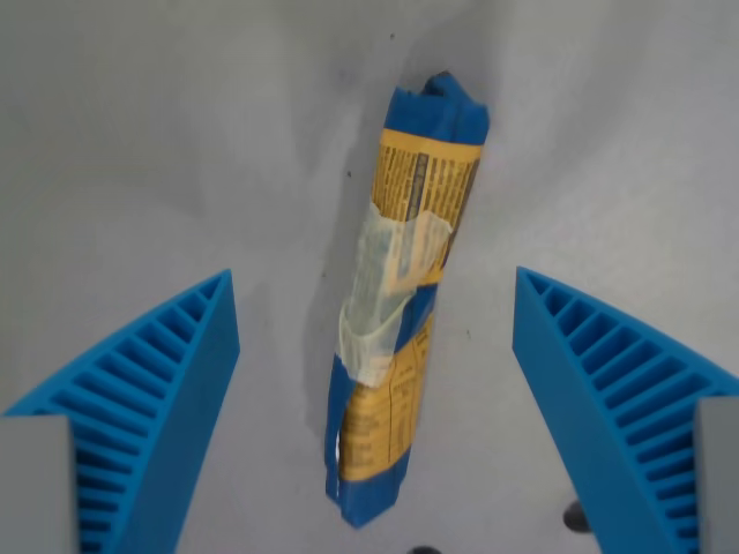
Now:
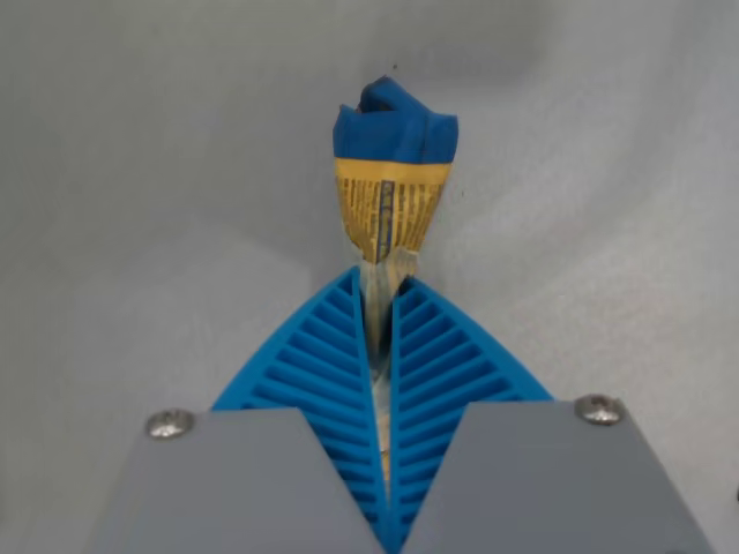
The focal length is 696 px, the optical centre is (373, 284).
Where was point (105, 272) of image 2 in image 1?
[129, 225]
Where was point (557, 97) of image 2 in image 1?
[546, 61]
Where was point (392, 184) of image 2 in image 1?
moved
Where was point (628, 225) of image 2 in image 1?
[612, 181]
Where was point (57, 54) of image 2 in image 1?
[86, 20]
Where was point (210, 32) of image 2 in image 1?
[228, 0]
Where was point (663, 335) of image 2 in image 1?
[644, 285]
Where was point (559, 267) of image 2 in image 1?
[548, 221]
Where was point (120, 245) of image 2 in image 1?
[143, 199]
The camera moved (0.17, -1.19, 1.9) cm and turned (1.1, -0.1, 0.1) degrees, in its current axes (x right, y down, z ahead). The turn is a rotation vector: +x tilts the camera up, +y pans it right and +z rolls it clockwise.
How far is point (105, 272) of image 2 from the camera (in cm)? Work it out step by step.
Match in image 1: (129, 225)
Lens distortion: small
With the camera's turn undone = (129, 225) rotated by (-1.1, 0.1, -0.1) degrees = (131, 239)
Disparity in y = 239 − 272 = -33 px
Pixels from centre = 239 − 284 = -45 px
Depth = (focal length × move down − pixels from centre × move ahead) / disparity = (696 × (-1.19) − (-45) × 1.9) / (-33) = (-828.24 − (-85.5)) / (-33) = -742.74 / (-33) = 22.5 cm
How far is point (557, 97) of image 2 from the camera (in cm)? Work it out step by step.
Match in image 1: (546, 61)
Lens distortion: small
With the camera's turn undone = (546, 61) rotated by (-1.1, 0.1, -0.1) degrees = (546, 75)
Disparity in y = 75 − 97 = -22 px
Pixels from centre = 75 − 284 = -209 px
Depth = (focal length × move down − pixels from centre × move ahead) / disparity = (696 × (-1.19) − (-209) × 1.9) / (-22) = (-828.24 − (-397.1)) / (-22) = -431.14 / (-22) = 19.6 cm
